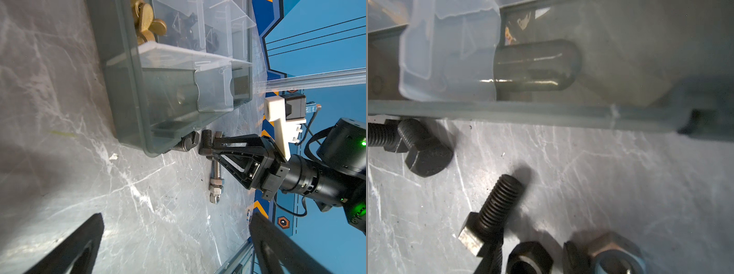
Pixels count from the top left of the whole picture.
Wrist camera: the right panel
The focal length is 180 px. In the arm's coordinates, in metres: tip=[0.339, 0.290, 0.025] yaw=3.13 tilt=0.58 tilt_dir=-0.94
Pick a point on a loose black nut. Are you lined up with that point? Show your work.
Loose black nut: pixel (529, 269)
Spot straight below the gripper: (530, 251)
Error right in the picture ~ -0.003 m
Error up in the picture ~ -0.013 m
Picture right, in the arm's axes = (cos(yaw), sin(yaw)) = (cos(3.13), sin(3.13)) = (-1.000, 0.012)
Picture up, in the arm's axes = (-sin(yaw), cos(yaw)) = (-0.012, -1.000)
Move = error right * picture right + error up * picture up = -0.003 * (-1.000, 0.012) + (-0.013) * (-0.012, -1.000) = (0.003, 0.013) m
Goal = tip + move = (0.339, 0.290) + (0.003, 0.013) = (0.342, 0.303) m
Length of the move = sqrt(0.003**2 + 0.013**2) = 0.013 m
Lined up (within 0.02 m)? 0.013 < 0.02, so yes
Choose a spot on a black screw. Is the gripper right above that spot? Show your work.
Black screw: pixel (496, 213)
Spot straight below the gripper: (530, 251)
Error right in the picture ~ -0.018 m
Error up in the picture ~ 0.018 m
Picture right, in the arm's axes = (cos(yaw), sin(yaw)) = (cos(3.13), sin(3.13)) = (-1.000, 0.012)
Picture up, in the arm's axes = (-sin(yaw), cos(yaw)) = (-0.012, -1.000)
Move = error right * picture right + error up * picture up = -0.018 * (-1.000, 0.012) + 0.018 * (-0.012, -1.000) = (0.018, -0.018) m
Goal = tip + move = (0.339, 0.290) + (0.018, -0.018) = (0.357, 0.272) m
Length of the move = sqrt(0.018**2 + (-0.018)**2) = 0.025 m
Lined up (within 0.02 m)? 0.025 >= 0.02, so no
